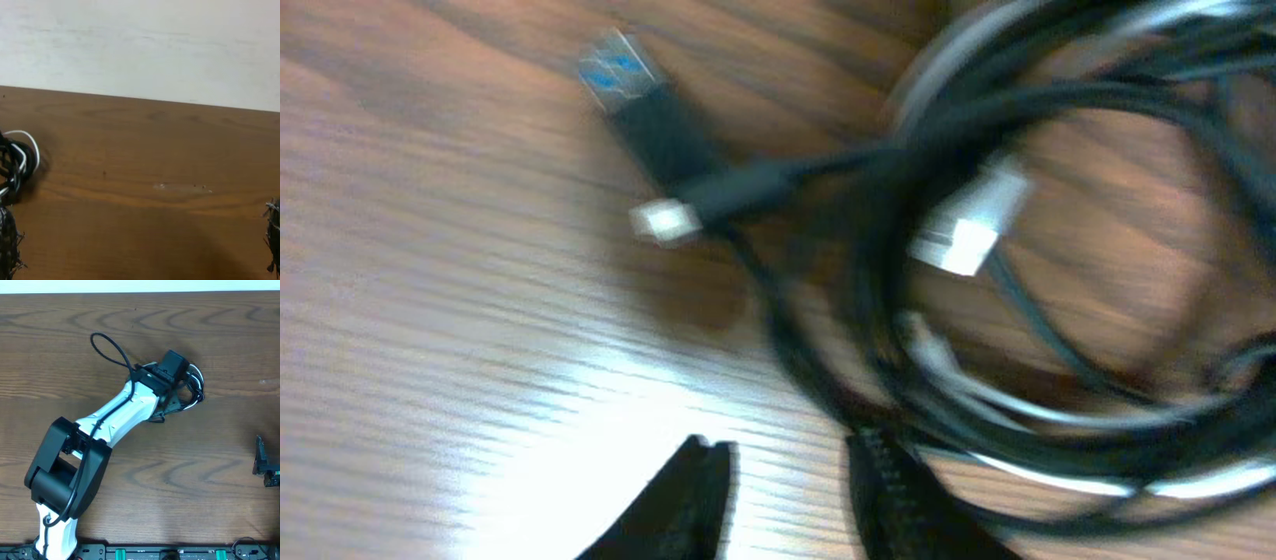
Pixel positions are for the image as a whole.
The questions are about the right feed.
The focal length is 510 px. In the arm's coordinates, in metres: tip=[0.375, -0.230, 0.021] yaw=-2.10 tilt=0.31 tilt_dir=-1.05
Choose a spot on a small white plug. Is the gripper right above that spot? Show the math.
Small white plug: pixel (964, 234)
Going straight down, the gripper lands at: (760, 398)
Offset right in the image ≈ 0.044 m
Offset up in the image ≈ 0.041 m
Image right, in the arm's axes = (cos(yaw), sin(yaw)) = (cos(-2.10), sin(-2.10)) = (-0.505, -0.863)
Image up, in the arm's axes = (-sin(yaw), cos(yaw)) = (0.863, -0.505)
Move = offset right * image right + offset up * image up = 0.044 * (-0.505, -0.863) + 0.041 * (0.863, -0.505) = (0.013, -0.059) m
Target = tip + move = (0.375, -0.230) + (0.013, -0.059) = (0.388, -0.289) m
Length of the move = sqrt(0.013^2 + (-0.059)^2) = 0.060 m
Lined up (within 0.02 m)? 0.060 >= 0.02, so no
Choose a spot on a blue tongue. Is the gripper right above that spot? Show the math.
Blue tongue: pixel (616, 69)
Going straight down, the gripper lands at: (760, 398)
Offset right in the image ≈ -0.030 m
Offset up in the image ≈ 0.074 m
Image right, in the arm's axes = (cos(yaw), sin(yaw)) = (cos(-2.10), sin(-2.10)) = (-0.505, -0.863)
Image up, in the arm's axes = (-sin(yaw), cos(yaw)) = (0.863, -0.505)
Move = offset right * image right + offset up * image up = -0.030 * (-0.505, -0.863) + 0.074 * (0.863, -0.505) = (0.079, -0.011) m
Target = tip + move = (0.375, -0.230) + (0.079, -0.011) = (0.454, -0.241) m
Length of the move = sqrt(0.079^2 + (-0.011)^2) = 0.080 m
Lined up (within 0.02 m)? 0.080 >= 0.02, so no
